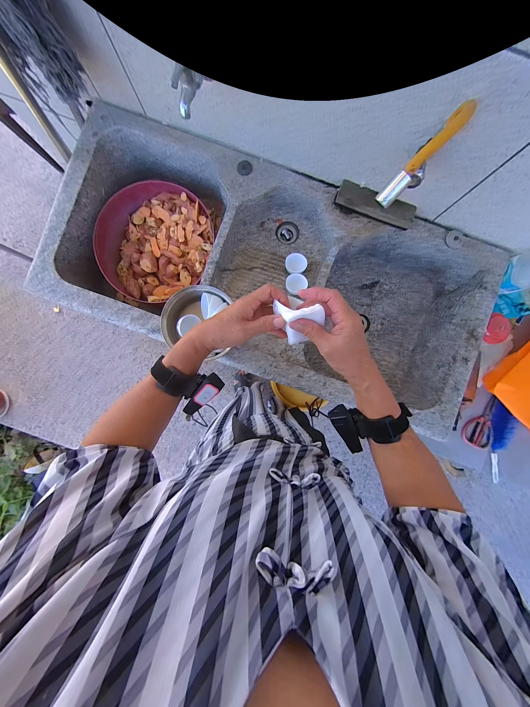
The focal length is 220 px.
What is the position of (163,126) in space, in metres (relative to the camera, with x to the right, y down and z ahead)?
(-0.266, -0.592, 0.584)

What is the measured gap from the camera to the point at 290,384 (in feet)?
1.922

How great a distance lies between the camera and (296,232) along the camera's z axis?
68.5 cm

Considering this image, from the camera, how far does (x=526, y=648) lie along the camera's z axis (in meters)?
0.162

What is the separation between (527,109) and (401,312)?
50.1 cm

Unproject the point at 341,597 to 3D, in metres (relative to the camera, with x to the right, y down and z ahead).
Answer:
(0.054, 0.173, 0.158)

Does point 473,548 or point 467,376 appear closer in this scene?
point 473,548

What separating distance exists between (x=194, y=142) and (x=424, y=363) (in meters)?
0.897

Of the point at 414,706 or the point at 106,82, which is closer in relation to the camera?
the point at 414,706

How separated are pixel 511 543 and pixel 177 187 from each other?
2369mm

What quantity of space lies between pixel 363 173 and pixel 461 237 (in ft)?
1.023

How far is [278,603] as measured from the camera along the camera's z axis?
140 mm

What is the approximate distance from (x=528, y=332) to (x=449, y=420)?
0.461 metres

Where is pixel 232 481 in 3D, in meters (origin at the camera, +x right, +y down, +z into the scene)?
(-0.032, 0.124, 0.218)

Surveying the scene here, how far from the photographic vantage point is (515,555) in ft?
4.186

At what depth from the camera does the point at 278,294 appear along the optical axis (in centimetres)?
31.6

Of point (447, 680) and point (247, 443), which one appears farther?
point (247, 443)

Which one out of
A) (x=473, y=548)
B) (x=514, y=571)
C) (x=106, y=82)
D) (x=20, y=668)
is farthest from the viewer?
(x=514, y=571)

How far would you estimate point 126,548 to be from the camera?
0.170 meters

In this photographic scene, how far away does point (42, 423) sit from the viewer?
4.372 ft

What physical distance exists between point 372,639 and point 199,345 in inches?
11.81

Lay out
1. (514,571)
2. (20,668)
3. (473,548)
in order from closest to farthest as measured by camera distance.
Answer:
(20,668), (473,548), (514,571)

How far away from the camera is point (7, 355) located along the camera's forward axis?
1353mm
